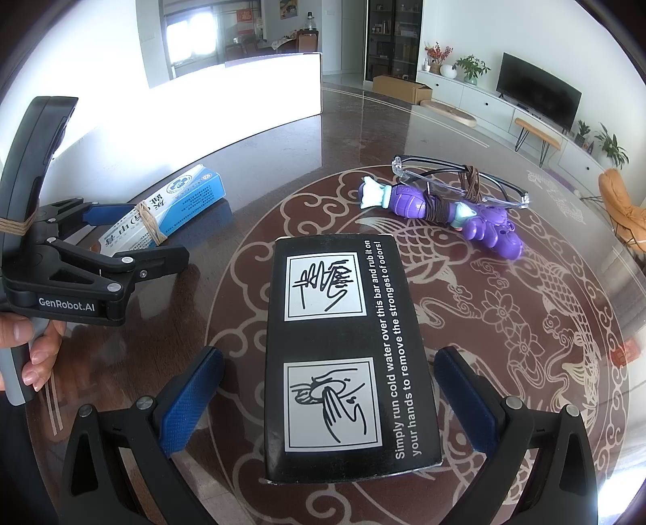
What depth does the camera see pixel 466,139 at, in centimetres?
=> ~35.8 cm
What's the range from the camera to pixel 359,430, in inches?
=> ~2.9 in
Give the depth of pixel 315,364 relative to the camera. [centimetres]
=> ~8.9 cm
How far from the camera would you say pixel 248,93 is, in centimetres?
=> ~25.9 cm
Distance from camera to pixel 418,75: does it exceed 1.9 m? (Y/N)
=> Y
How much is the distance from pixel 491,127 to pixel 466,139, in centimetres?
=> ~291.9 cm
